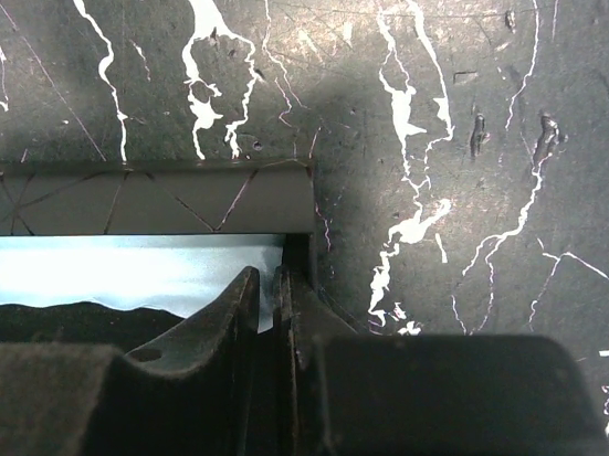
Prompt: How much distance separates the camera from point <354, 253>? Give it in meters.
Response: 0.155 meters

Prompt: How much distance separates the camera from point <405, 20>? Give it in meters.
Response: 0.132 meters

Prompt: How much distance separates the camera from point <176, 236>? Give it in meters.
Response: 0.147 meters

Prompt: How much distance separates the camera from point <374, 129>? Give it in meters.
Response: 0.142 meters

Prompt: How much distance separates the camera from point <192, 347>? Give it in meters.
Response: 0.078 meters

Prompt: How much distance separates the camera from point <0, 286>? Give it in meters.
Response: 0.156 meters

